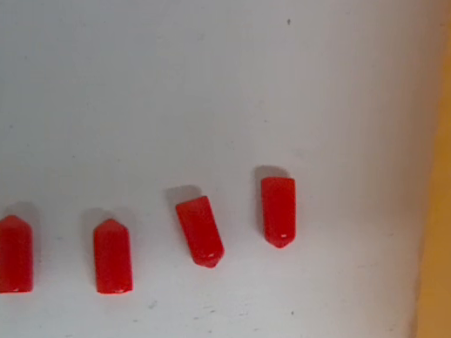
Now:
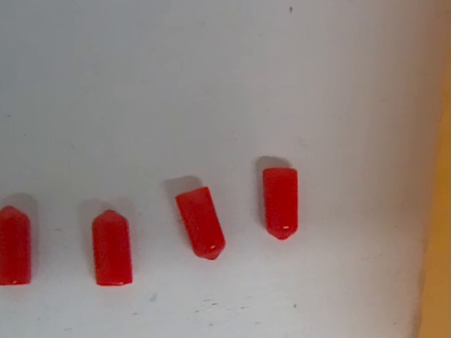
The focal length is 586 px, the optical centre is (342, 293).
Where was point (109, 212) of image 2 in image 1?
[110, 220]
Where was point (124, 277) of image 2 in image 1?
[125, 285]
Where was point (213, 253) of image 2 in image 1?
[212, 261]
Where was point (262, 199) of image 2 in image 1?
[260, 208]
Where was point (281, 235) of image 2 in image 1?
[279, 243]
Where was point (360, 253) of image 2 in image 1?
[357, 260]
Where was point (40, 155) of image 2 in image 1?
[42, 165]
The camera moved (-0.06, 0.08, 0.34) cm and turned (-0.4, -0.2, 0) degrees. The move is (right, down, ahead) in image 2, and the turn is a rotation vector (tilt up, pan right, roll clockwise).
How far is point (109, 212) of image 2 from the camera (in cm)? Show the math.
In image 1: (110, 220)
Lens distortion: small, but non-square pixels can throw off triangulation
Estimated depth ≈ 20.2 cm
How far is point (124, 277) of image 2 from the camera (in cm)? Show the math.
In image 1: (125, 285)
Lens distortion: small
Without the rotation = (125, 285) rotated by (0.4, 0.2, 0) degrees = (127, 281)
Parallax in y = 281 − 277 = 4 px, too small to triangulate
Estimated depth ≈ 20.1 cm
